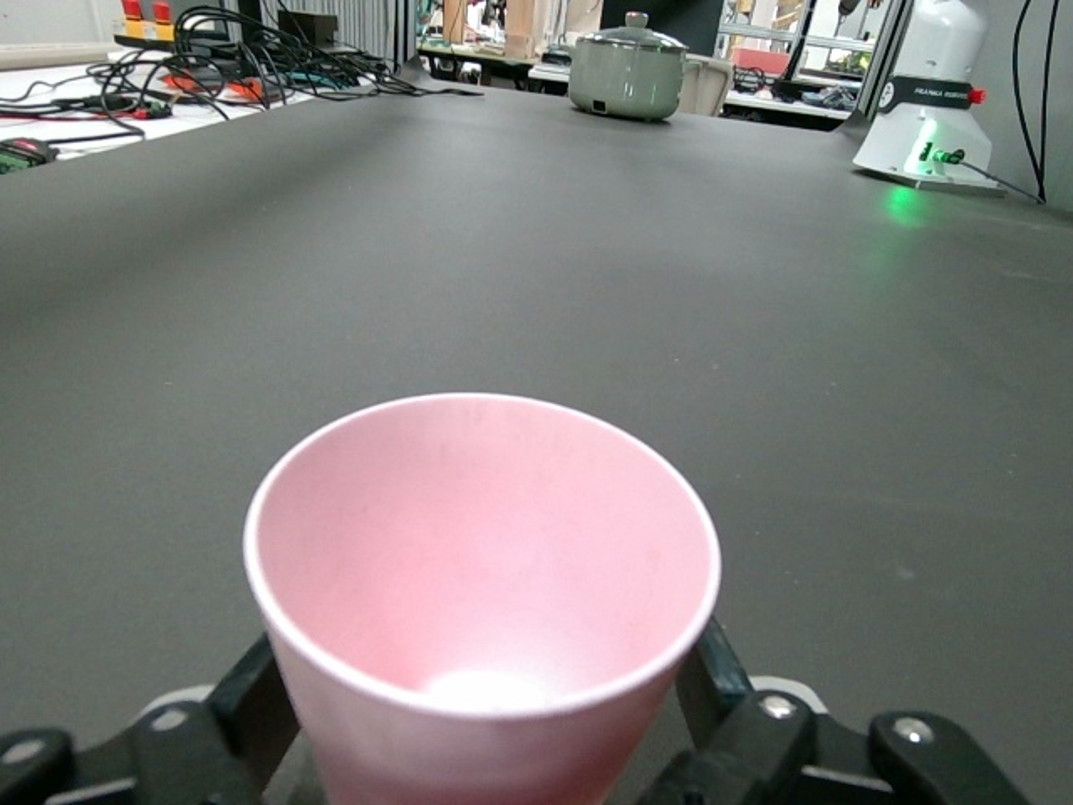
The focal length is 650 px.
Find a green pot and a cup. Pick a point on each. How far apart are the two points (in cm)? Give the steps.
Green pot: at (631, 67), depth ≈ 132.1 cm
Cup: at (483, 589), depth ≈ 15.6 cm
Gap across the image ≈ 76.8 cm
Depth gap = 132.1 - 15.6 = 116.5 cm
Total distance = √(gap across the image² + depth gap²) = √(76.8² + 116.5²) = 139.5 cm
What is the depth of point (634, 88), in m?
1.338
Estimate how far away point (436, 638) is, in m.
0.158
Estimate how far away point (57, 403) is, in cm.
26.1
